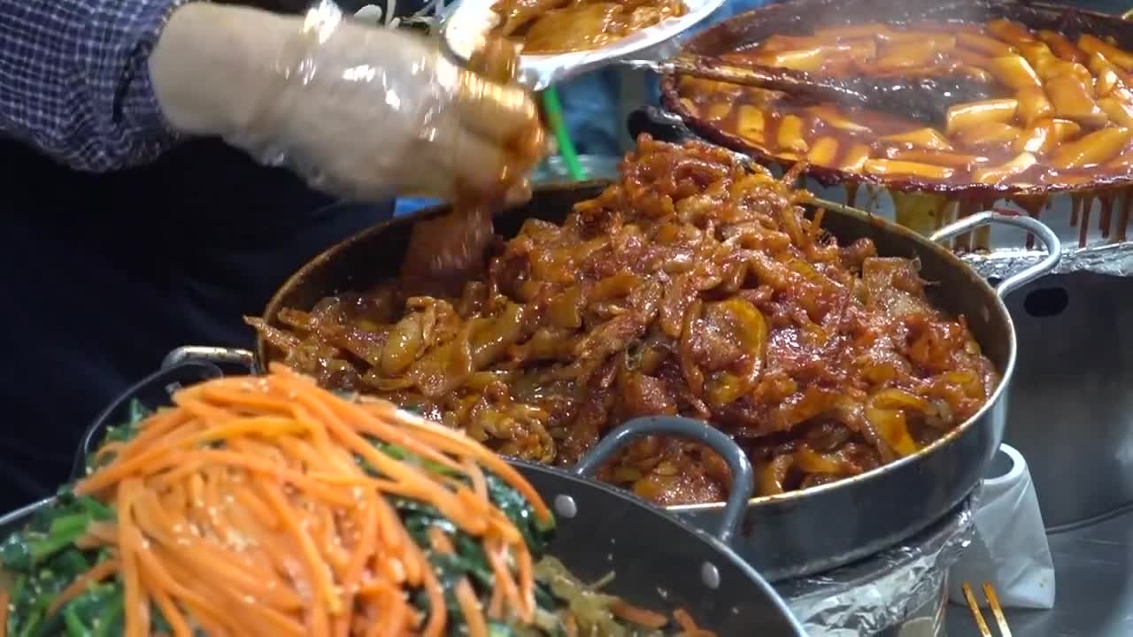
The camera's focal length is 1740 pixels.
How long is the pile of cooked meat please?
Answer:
16.1 inches
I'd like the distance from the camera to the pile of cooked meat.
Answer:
38.0 inches
